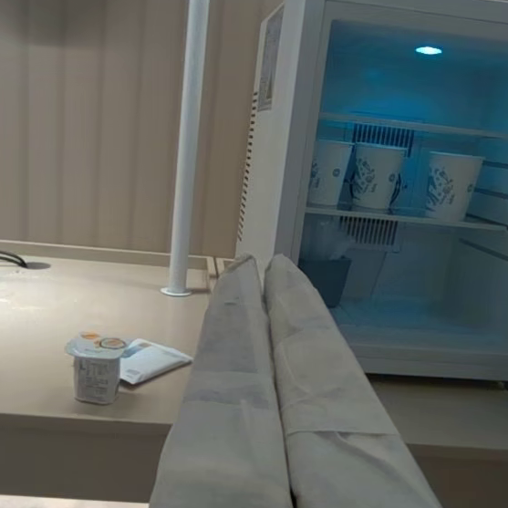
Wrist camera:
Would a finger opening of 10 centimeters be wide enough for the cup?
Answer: Yes
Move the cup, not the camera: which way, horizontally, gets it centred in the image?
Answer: Left
